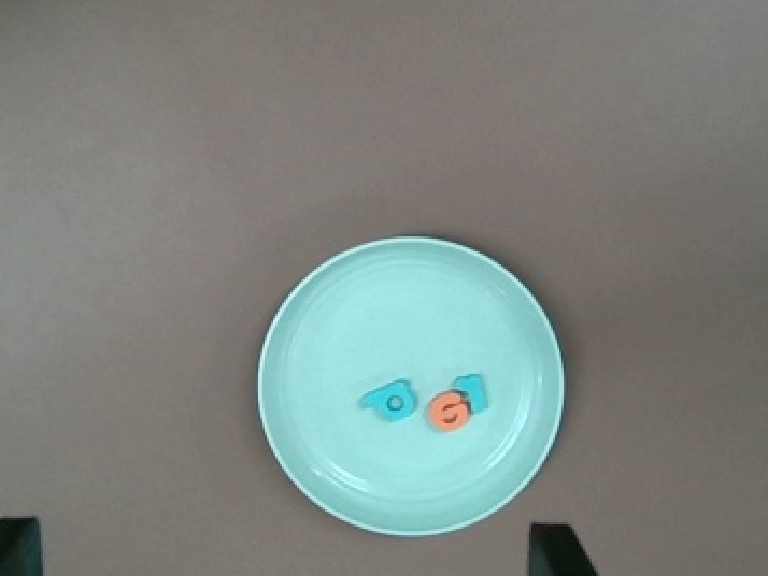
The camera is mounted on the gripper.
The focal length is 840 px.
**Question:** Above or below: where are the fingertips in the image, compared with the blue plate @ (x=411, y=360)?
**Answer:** Below.

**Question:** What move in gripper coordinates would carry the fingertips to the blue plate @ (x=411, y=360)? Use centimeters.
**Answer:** 5.8 centimeters to the right, 6.7 centimeters down, 39.3 centimeters forward.

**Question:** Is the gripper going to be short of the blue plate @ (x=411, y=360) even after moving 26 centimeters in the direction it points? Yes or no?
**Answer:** Yes.

